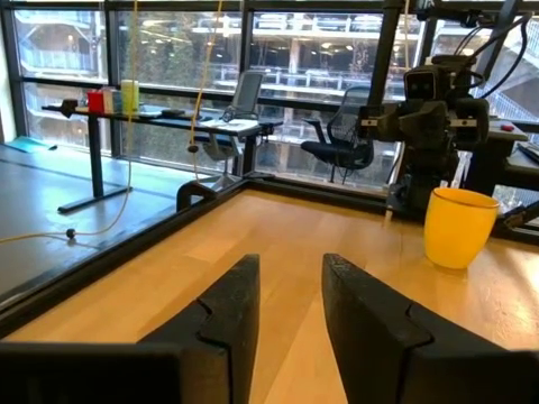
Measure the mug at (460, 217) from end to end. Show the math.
Physical size ≈ 12.6 cm
Opposite edges: (448, 268), (467, 190)
Size in pixels = sqrt((467 - 448)^2 + (268 - 190)^2) = 80 px
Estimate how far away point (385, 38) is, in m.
1.10
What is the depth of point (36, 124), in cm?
425.5
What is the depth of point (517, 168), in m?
0.99
